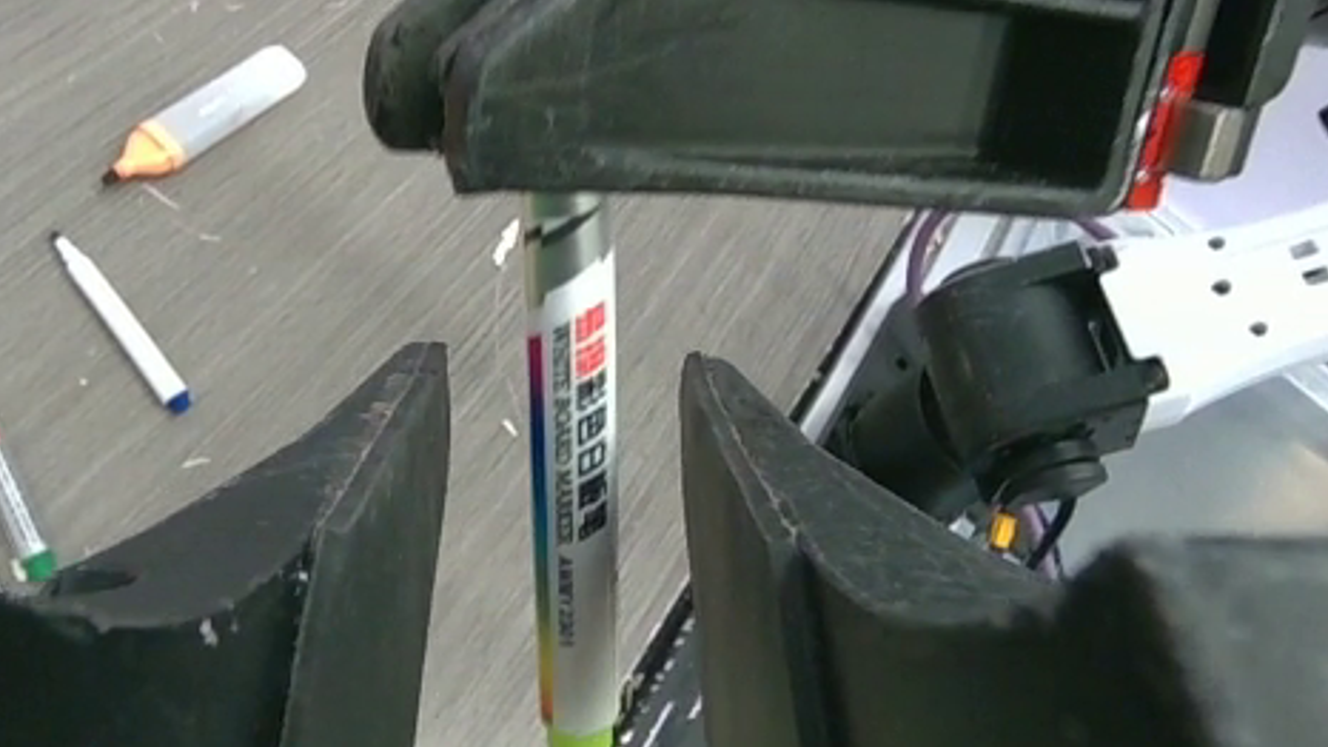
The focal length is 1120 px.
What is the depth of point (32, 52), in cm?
46.6
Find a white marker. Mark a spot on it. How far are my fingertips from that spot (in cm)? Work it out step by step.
Where the fingertips would meet: pixel (559, 372), depth ≈ 14.9 cm
White marker: pixel (78, 266), depth ≈ 42.1 cm
Forward = object depth - fingertip depth = 42.1 - 14.9 = 27.2 cm
Right of the fingertips ≈ -18.6 cm
Down from the fingertips ≈ -0.9 cm
Total distance = √(forward² + right² + down²) = √(27.2² + (-18.6)² + (-0.9)²) = 33.0 cm
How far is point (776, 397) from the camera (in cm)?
52.4
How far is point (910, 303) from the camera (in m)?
0.57
